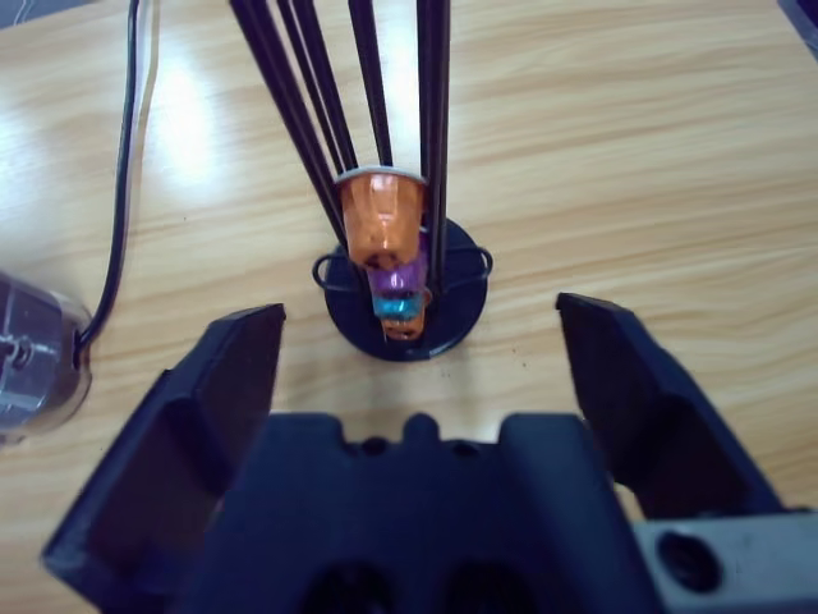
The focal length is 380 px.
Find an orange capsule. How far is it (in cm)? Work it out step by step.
Location: (381, 198)
Edge pixels: (380, 168), (380, 269)
Size in the image = 269 - 168 = 101 px
Actual size ≈ 3.2 cm
Depth = focal length * actual size / size in the image = 380 * 3.2 / 101 = 12.0 cm
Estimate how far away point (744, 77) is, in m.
0.309
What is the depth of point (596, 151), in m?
0.291
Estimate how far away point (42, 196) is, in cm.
29.1
